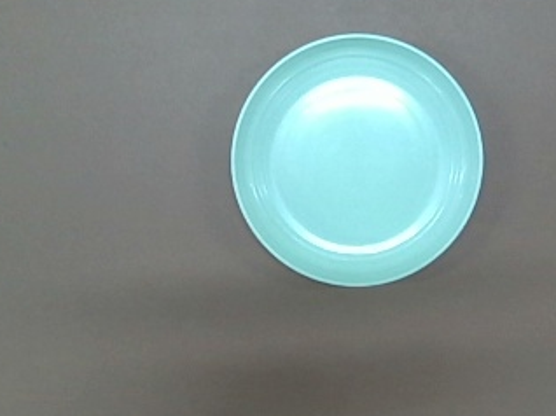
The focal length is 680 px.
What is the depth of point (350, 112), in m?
0.546
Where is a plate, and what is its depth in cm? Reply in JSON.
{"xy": [359, 159], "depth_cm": 55.2}
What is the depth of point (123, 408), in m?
0.579
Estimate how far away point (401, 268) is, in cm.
54.8
